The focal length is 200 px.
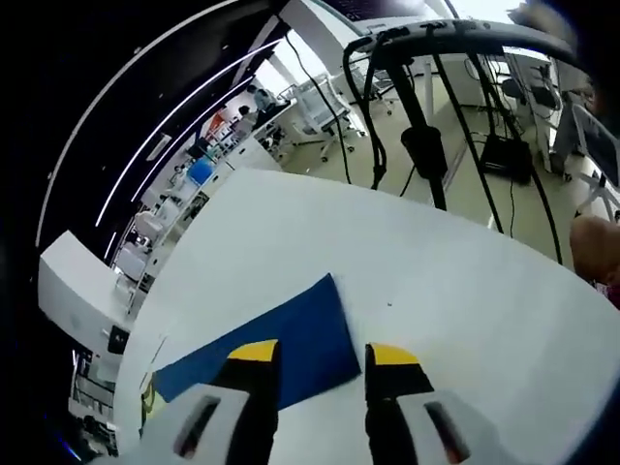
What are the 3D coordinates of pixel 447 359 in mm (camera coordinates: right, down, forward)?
(81, 72, 98)

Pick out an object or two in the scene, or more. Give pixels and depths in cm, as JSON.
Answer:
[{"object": "solid dark-blue flat template sheet", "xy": [285, 343], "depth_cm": 17.7}]

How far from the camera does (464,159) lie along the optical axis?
112.4 centimetres

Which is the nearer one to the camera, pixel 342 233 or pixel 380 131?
pixel 342 233

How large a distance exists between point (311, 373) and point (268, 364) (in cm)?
8.7

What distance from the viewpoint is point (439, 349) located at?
0.347 ft

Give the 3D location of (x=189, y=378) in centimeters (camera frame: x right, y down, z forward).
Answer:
(-20.6, 20.6, 22.4)

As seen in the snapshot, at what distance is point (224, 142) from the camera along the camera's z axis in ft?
15.213

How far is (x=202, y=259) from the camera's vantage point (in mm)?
461

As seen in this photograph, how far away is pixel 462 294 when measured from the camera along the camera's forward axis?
0.116 metres

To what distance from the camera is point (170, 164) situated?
4.437 m

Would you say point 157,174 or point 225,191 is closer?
point 225,191

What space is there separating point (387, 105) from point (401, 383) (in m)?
3.238

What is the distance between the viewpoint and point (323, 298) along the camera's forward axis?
0.602 ft

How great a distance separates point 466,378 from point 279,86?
19.689ft

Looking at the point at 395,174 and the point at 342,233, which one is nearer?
the point at 342,233

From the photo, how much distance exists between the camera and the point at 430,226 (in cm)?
16.3

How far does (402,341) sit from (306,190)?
0.273 metres
